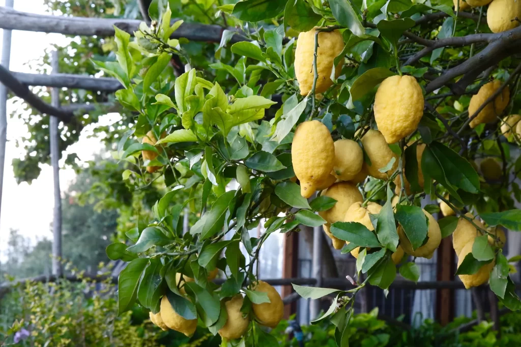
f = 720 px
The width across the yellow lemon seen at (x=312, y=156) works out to 6.2 cm.
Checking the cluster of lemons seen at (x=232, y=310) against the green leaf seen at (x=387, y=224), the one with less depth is the green leaf.
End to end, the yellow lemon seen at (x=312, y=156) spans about 11.1 cm.
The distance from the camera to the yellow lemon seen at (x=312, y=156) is 103.3 cm.
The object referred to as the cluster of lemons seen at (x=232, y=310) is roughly 24.0 cm long.
